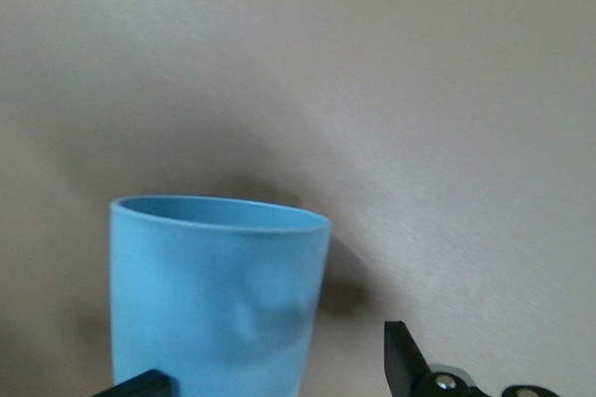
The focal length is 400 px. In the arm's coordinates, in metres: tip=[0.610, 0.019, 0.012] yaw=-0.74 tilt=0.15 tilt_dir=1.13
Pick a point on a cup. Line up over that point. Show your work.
Cup: pixel (220, 307)
Where the gripper would land: (277, 349)
Error right in the picture ≈ -0.012 m
Error up in the picture ≈ 0.027 m
Picture right, in the arm's axes = (cos(yaw), sin(yaw)) = (cos(-0.74), sin(-0.74)) = (0.738, -0.674)
Picture up, in the arm's axes = (-sin(yaw), cos(yaw)) = (0.674, 0.738)
Move = error right · picture right + error up · picture up = -0.012 · (0.738, -0.674) + 0.027 · (0.674, 0.738) = (0.009, 0.028) m
Goal = tip + move = (0.610, 0.019) + (0.009, 0.028) = (0.619, 0.047) m
Length of the move = √(0.009² + 0.028²) = 0.029 m
Lined up before moving (within 0.02 m)? 0.029 ≥ 0.02, so no
